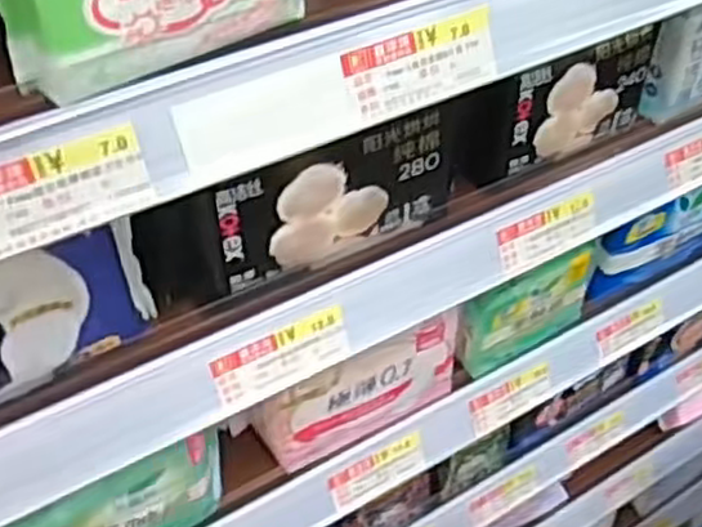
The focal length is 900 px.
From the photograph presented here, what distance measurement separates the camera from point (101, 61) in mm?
281

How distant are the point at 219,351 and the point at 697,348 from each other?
22.35 inches

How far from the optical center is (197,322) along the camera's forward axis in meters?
0.42

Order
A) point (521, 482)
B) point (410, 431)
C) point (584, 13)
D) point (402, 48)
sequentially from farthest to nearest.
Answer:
point (521, 482), point (410, 431), point (584, 13), point (402, 48)

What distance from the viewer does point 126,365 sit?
0.41 m

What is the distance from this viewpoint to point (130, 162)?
305 millimetres

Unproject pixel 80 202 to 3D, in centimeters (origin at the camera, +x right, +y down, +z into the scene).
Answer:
(-8.6, -2.0, 30.5)

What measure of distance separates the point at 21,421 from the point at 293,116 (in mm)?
177

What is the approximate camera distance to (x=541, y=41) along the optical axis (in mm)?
361

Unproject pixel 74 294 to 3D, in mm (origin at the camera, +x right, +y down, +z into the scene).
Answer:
(-103, 10, 364)

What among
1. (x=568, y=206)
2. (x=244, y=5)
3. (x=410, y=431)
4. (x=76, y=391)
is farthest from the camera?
(x=410, y=431)

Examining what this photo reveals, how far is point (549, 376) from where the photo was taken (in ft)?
2.08

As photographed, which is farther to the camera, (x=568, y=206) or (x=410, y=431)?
(x=410, y=431)

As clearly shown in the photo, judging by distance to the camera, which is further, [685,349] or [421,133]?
[685,349]

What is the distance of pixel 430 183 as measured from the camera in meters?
0.43

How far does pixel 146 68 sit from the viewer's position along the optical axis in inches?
11.48

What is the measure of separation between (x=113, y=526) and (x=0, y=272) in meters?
0.21

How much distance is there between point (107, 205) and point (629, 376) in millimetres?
598

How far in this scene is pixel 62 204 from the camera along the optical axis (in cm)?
30.3

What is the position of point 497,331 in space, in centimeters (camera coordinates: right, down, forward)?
(9.5, 4.4, 58.1)

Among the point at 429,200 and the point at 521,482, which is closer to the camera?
the point at 429,200

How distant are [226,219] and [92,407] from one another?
0.340 feet

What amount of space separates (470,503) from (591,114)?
1.348ft
